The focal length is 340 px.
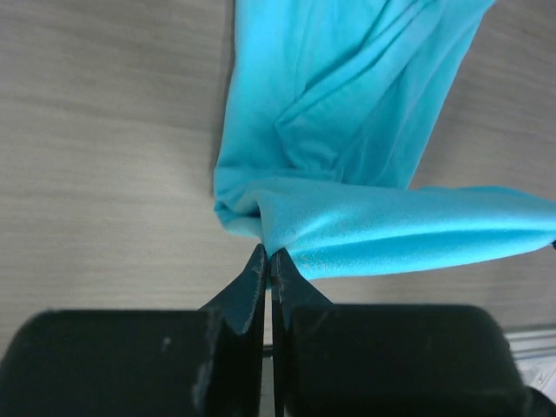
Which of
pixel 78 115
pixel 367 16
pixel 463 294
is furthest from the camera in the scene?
pixel 463 294

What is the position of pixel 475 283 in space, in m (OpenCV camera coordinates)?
(0.270, 0.100, 0.464)

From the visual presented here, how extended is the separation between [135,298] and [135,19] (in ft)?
0.73

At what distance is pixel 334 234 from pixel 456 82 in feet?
0.83

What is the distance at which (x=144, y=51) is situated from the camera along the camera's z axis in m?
0.23

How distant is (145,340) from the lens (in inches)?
1.25

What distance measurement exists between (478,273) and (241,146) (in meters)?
0.38

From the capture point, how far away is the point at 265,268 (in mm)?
113

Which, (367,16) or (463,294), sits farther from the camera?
(463,294)

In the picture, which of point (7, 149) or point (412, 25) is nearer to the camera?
point (7, 149)

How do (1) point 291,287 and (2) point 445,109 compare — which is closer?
(1) point 291,287

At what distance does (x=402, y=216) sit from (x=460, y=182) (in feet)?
0.82

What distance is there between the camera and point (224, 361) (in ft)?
0.13

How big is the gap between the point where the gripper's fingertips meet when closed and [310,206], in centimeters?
2.8

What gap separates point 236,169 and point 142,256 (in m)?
0.11

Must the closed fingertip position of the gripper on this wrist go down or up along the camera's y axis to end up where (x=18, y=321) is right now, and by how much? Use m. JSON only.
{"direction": "down", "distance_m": 0.074}

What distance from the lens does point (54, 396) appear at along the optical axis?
1.13 inches

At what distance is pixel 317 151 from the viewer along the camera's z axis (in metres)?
0.29

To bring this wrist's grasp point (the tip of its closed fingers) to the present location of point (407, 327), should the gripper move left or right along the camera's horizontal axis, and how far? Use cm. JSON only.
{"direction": "right", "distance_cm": 1.6}

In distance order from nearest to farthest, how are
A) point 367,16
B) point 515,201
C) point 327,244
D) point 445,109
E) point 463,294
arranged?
point 327,244, point 515,201, point 367,16, point 445,109, point 463,294

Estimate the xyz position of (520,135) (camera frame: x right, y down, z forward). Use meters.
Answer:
(0.268, -0.082, 0.373)

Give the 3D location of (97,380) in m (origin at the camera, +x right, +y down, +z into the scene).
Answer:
(-0.016, 0.015, 0.030)

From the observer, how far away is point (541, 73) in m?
0.34

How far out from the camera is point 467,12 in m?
0.28

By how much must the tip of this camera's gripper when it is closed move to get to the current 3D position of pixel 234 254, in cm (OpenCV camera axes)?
(-3.8, 2.3, 17.1)

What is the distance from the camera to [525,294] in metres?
0.52
